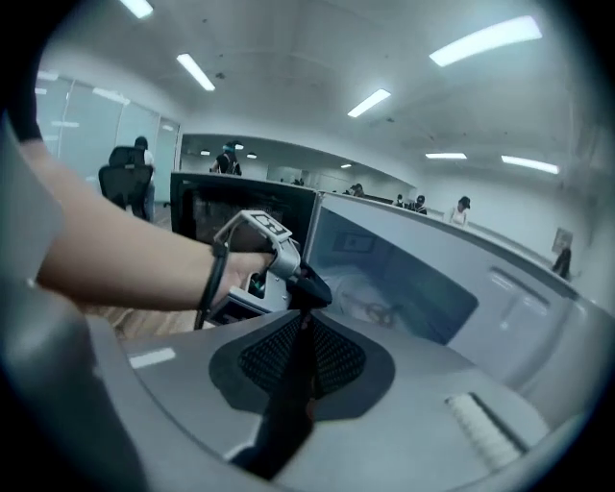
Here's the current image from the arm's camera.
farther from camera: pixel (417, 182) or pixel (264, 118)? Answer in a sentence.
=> In this photo, of pixel (417, 182) and pixel (264, 118), the more distant one is pixel (417, 182).
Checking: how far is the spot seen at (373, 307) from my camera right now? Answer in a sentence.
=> The spot seen at (373, 307) is at a depth of 28 centimetres.
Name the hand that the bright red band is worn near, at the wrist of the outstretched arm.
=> The wrist band is black, not red.
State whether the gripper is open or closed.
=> It looks closed.
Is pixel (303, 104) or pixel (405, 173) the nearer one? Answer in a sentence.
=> Of the two, pixel (303, 104) and pixel (405, 173), the one nearest the camera is pixel (303, 104).
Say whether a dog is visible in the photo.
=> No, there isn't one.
